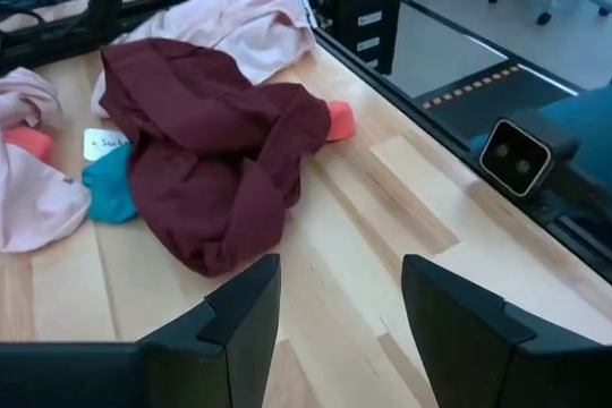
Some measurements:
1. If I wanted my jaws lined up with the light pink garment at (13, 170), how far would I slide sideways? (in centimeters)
left: 23.0 cm
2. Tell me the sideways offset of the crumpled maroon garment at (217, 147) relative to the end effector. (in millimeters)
left: 81 mm
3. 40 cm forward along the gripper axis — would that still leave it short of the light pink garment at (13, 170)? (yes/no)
no
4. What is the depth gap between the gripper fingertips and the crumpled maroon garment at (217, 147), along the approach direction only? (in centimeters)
17.6 cm
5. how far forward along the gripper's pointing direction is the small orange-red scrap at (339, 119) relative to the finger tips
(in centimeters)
21.8 cm
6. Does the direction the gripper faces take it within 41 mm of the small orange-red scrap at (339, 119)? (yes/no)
yes
